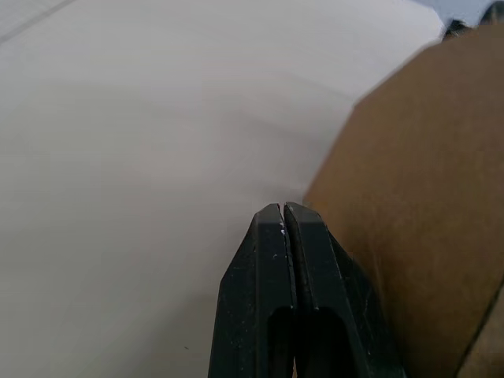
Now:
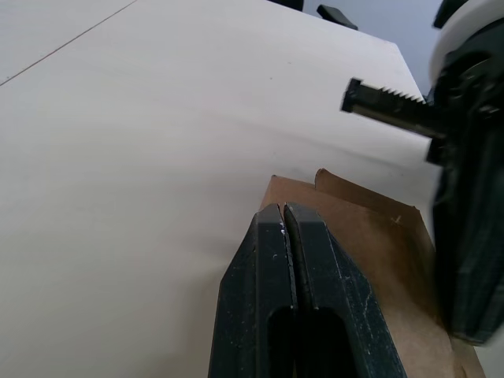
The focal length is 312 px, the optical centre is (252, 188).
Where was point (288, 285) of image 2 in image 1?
on the gripper
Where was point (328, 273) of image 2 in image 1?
on the gripper
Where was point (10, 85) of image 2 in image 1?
[57, 17]
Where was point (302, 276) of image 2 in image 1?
on the gripper
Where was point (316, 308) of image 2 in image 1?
on the gripper
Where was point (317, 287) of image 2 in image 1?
on the gripper
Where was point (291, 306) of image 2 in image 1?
on the gripper
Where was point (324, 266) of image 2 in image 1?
on the gripper
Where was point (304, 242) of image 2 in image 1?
on the gripper
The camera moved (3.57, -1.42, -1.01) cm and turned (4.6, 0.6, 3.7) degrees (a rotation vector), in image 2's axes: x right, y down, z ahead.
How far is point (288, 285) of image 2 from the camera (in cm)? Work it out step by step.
In image 1: it moves with the camera, so can't triangulate
Depth ≈ 6.1 cm
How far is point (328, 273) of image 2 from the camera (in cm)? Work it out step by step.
In image 1: it moves with the camera, so can't triangulate
Depth ≈ 6.2 cm
